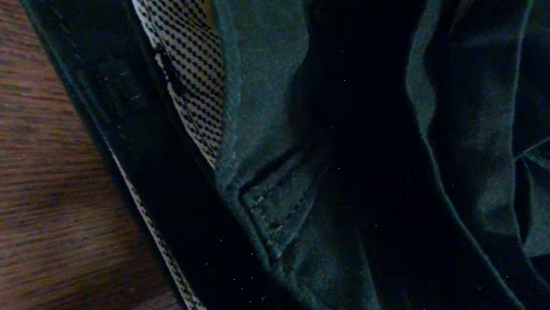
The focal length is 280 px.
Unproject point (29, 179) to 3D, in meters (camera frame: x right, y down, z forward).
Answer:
(-0.056, 0.005, 0.063)

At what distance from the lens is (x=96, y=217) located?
0.071 meters

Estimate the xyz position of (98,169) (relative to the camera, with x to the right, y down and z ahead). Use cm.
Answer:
(-4.6, 0.3, 7.2)

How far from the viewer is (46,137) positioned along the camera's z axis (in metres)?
0.065

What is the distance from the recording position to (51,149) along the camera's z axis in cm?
6.6

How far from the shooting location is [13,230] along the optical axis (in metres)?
0.061

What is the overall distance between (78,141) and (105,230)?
0.024 meters

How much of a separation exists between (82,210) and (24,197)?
12 mm

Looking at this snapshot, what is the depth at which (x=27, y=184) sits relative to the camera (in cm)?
6.3

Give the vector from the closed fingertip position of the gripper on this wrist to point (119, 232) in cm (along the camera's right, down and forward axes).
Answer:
(-4.1, -1.3, -2.0)

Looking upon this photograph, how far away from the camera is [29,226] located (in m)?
0.063

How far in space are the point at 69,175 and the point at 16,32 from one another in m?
0.034

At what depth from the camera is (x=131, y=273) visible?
76 mm

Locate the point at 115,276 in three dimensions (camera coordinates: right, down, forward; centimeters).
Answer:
(-4.3, 3.2, 7.4)

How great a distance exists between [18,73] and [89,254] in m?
0.046

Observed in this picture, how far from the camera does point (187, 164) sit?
0.367ft

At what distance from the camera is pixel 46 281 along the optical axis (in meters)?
0.065

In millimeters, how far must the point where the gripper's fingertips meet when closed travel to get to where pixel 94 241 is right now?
53
